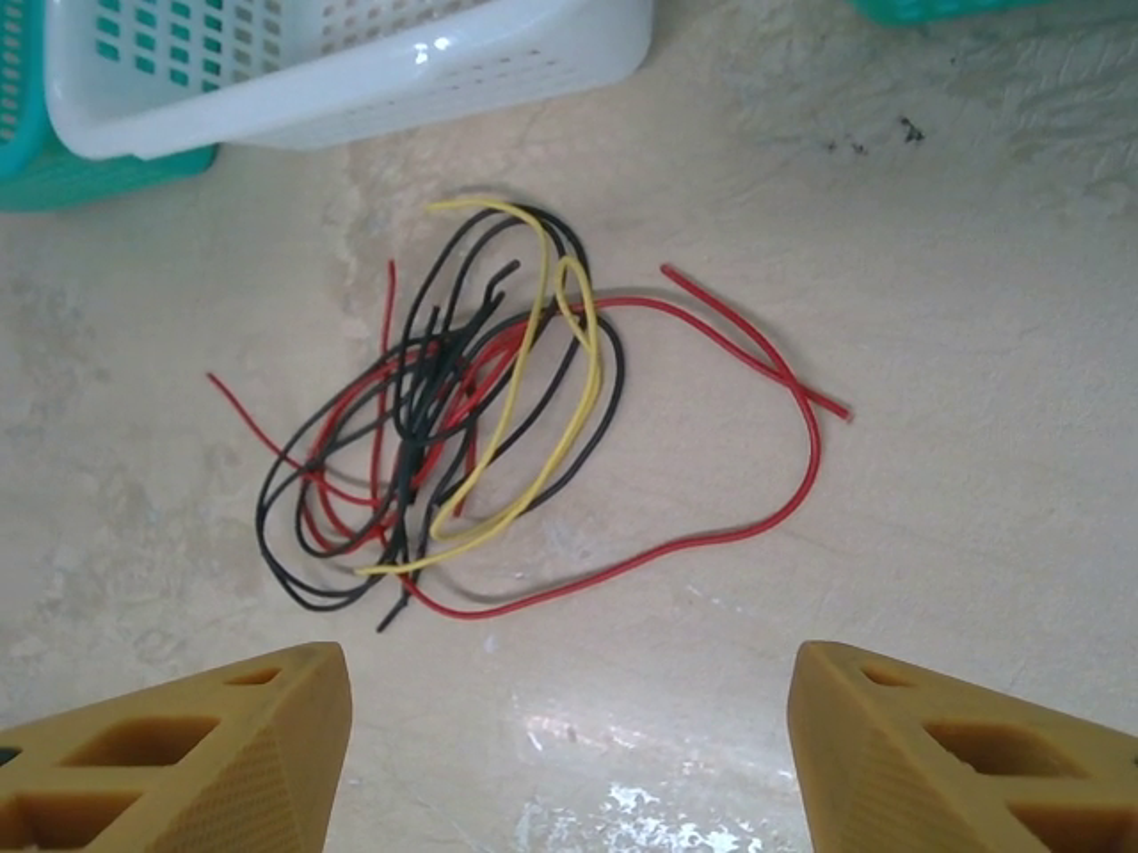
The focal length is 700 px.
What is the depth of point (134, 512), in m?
0.430
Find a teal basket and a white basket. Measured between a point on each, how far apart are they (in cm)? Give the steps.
Teal basket: pixel (41, 155), depth ≈ 30.5 cm
White basket: pixel (152, 79), depth ≈ 30.7 cm
Gap in the image plane ≈ 5.9 cm
Depth gap = 30.7 - 30.5 = 0.2 cm
Distance = sqrt(gap in the image plane^2 + depth gap^2) = sqrt(5.9^2 + 0.2^2) = 5.9 cm
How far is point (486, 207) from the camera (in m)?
0.310
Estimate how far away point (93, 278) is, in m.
0.459
